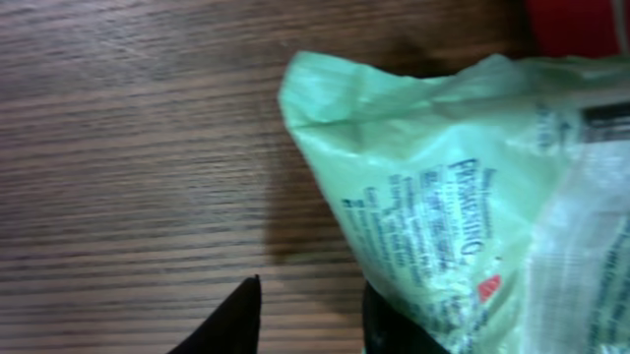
Is this statement false or true: the pale green pouch at x=469, y=163 is not to the left of the barcode at x=606, y=118? Answer: false
Setting something down next to the barcode at x=606, y=118 but not between the barcode at x=606, y=118 and the pale green pouch at x=469, y=163, which side of the barcode at x=606, y=118 should it go, left or right? Answer: right
